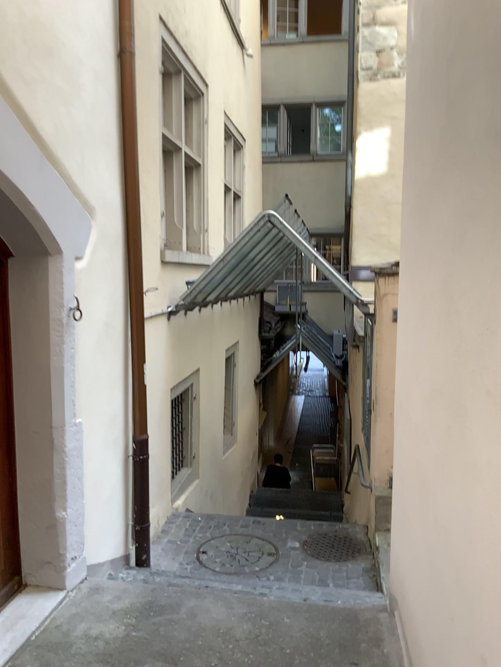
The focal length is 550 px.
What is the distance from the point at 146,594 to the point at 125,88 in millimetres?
3047

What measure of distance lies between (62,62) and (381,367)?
3090mm

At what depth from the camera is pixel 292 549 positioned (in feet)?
15.2

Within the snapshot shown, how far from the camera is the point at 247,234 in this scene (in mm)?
4895

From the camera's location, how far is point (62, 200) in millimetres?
2764

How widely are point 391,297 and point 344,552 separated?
2130mm

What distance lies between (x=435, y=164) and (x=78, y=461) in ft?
7.77

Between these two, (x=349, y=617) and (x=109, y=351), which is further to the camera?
(x=109, y=351)

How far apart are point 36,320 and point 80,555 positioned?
139 centimetres

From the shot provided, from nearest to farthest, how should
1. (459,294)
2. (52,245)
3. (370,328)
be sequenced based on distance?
(459,294) → (52,245) → (370,328)

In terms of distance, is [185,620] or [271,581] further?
[271,581]

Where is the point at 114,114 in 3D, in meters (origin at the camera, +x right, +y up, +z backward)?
(-0.86, 1.37, -3.50)

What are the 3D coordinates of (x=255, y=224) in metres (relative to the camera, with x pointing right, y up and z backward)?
(0.04, 0.95, -4.88)

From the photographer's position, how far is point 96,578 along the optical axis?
3242mm

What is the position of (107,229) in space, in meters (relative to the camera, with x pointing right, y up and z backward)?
(-0.89, 0.63, -3.41)

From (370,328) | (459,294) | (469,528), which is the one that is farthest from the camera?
(370,328)

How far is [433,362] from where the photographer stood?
2.01m

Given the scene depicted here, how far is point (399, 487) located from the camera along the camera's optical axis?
266 cm

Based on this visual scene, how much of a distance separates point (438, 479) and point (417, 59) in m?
1.76

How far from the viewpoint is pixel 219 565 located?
4121 millimetres

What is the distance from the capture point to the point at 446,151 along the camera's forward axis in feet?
5.98

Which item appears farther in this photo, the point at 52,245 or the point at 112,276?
the point at 112,276

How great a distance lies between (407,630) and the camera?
8.01ft
